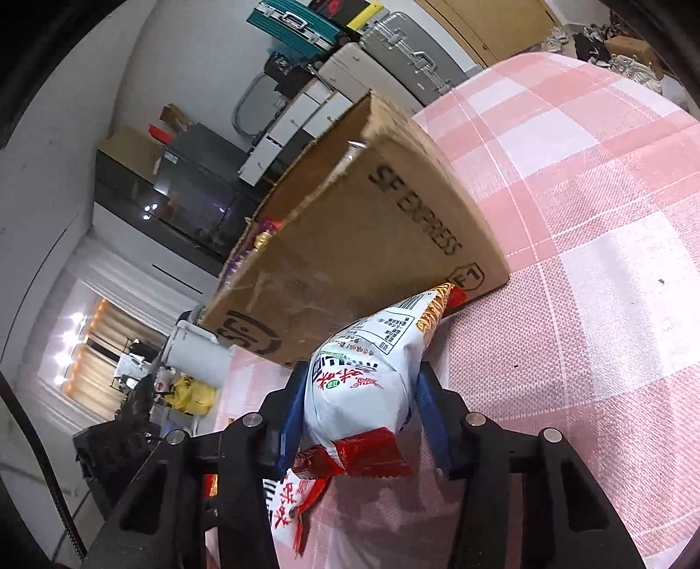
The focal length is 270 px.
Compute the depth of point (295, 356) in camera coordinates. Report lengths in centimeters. around 21.6 centimeters
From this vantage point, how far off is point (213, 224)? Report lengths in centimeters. around 238.2 centimeters
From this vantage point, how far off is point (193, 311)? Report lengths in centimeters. around 194.6 centimeters
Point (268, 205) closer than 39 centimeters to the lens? yes
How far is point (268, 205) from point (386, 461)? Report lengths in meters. around 0.306 meters
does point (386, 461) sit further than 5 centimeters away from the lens yes
